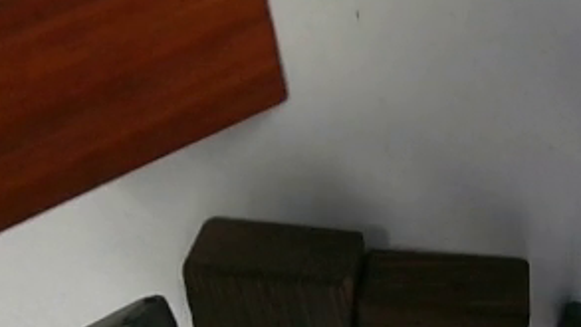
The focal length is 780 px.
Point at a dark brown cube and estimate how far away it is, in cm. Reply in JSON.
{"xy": [270, 288], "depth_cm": 13.5}
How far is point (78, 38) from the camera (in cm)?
10.1
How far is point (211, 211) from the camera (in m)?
0.14
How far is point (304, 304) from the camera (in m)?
0.14
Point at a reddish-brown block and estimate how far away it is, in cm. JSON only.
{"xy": [50, 64], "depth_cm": 10.0}
